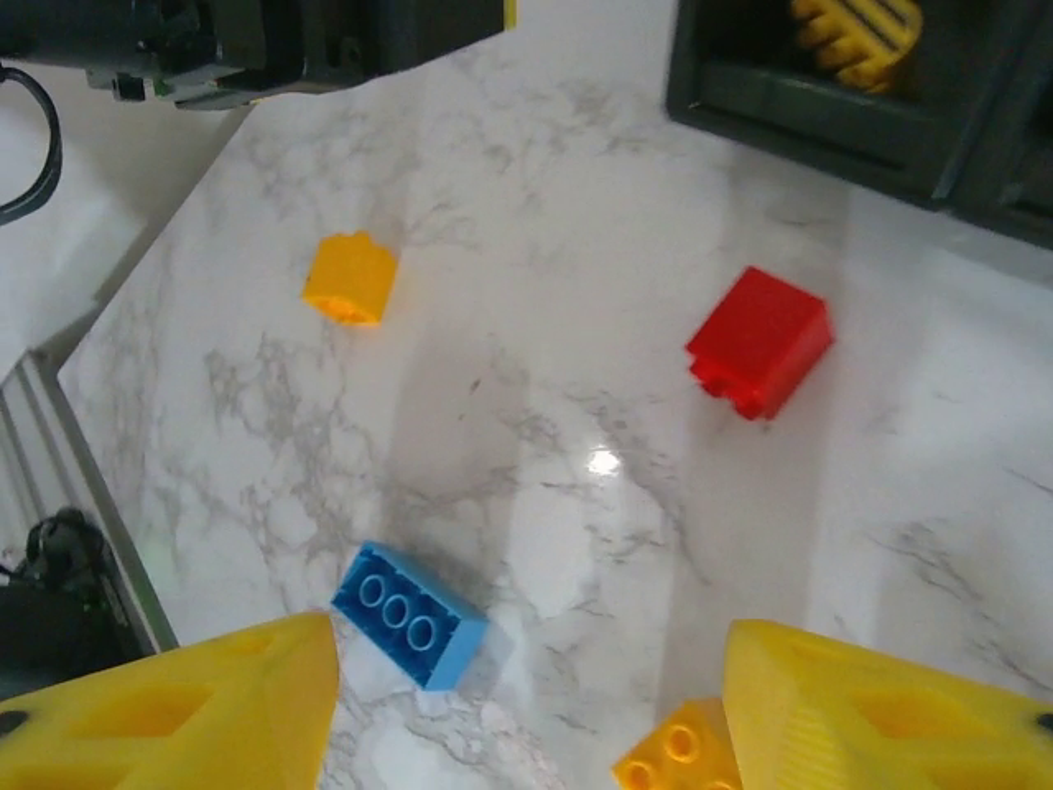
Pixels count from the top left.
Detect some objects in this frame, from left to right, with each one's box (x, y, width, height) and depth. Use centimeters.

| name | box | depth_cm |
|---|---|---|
| yellow toy brick | [301, 232, 97, 92] | 34.1 |
| blue toy brick | [332, 541, 155, 150] | 26.0 |
| yellow toy brick | [612, 698, 130, 92] | 17.8 |
| black plastic bin | [668, 0, 378, 207] | 24.6 |
| red toy brick | [686, 267, 148, 153] | 21.8 |
| yellow toy brick | [790, 0, 133, 92] | 23.7 |
| black plastic bin | [951, 5, 102, 242] | 19.0 |

